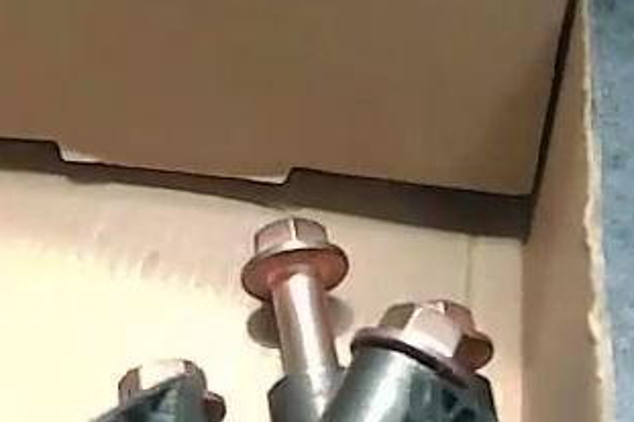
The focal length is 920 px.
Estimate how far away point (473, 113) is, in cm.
17.6
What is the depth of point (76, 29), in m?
0.178
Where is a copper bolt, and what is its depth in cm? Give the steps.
Position in the image: (294, 268)
Edge pixels: (284, 369), (300, 219)
Apparent span = √((300 - 284)² + (369 - 219)²) = 151 px
Actual span ≈ 2.8 cm
Distance = focal length × actual span / apparent span = 920 × 2.8 / 151 = 17.1 cm
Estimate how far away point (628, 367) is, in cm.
17.4
